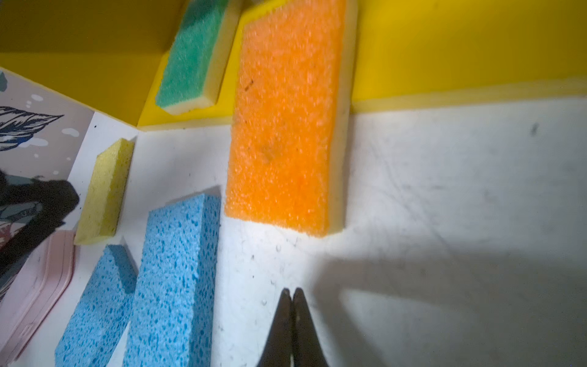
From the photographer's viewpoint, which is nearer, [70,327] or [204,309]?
[204,309]

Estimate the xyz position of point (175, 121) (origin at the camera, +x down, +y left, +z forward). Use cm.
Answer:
(-5.7, 12.2, 21.4)

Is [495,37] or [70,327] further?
[70,327]

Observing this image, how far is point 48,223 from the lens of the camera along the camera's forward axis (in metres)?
0.118

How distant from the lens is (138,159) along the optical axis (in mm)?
266

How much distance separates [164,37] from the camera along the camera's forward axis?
28.1 cm

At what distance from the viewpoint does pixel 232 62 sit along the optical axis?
182mm

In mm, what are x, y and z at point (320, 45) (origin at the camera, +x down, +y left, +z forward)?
(-64, -14, 104)

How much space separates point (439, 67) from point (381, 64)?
0.087ft

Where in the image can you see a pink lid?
[34, 286]

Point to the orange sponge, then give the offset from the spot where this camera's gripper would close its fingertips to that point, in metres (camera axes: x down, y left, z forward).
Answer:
[286,127], offset (-0.077, 0.002, 0.014)

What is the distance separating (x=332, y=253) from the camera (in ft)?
0.353

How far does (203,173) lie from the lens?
184 mm

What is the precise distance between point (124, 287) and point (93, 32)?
254mm

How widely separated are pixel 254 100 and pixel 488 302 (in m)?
0.137

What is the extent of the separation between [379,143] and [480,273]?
0.212 ft

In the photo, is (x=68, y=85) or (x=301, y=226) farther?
(x=68, y=85)

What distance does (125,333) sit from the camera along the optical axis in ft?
0.601

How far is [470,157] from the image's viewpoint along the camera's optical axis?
87mm
